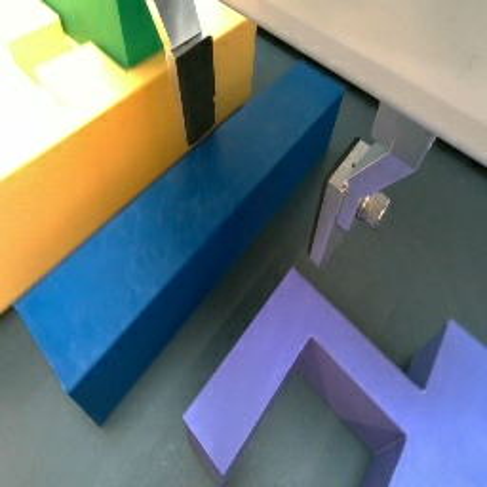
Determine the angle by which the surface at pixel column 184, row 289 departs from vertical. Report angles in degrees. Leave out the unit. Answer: 1
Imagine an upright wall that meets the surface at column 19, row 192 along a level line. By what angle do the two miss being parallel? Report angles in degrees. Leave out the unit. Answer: 0
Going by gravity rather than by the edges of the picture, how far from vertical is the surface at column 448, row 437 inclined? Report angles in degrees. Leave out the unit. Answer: 90
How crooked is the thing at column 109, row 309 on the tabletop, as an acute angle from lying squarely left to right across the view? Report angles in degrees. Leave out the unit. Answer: 50
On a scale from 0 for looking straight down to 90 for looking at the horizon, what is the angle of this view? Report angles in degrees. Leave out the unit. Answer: 38
